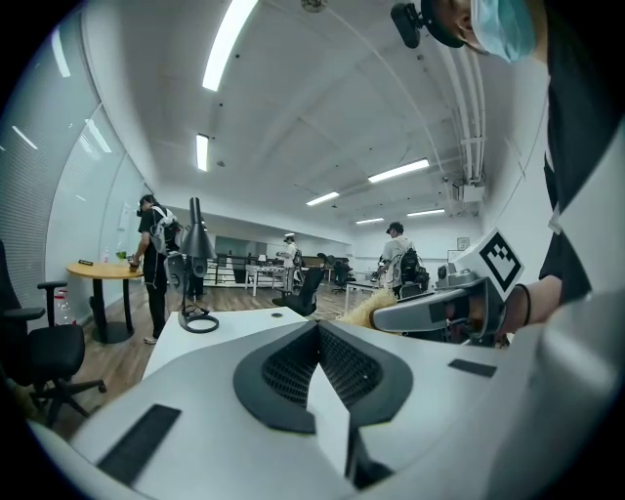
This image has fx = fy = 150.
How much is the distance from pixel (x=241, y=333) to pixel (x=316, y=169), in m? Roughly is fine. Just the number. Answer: 4.3
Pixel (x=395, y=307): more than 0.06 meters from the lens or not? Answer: Yes.
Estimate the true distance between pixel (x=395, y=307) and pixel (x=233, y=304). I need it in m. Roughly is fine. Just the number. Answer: 3.3
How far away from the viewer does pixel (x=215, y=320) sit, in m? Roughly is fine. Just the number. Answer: 0.5
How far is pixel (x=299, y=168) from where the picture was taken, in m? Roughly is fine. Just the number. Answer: 3.9
